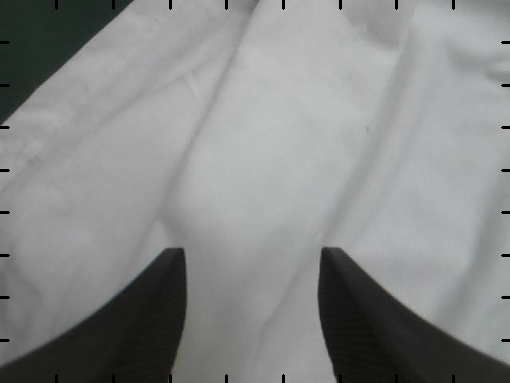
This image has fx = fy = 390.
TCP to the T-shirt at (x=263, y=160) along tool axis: 5.9 centimetres.
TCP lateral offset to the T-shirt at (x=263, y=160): Right by 0.4 centimetres.
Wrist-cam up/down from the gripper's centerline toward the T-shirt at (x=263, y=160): Up.
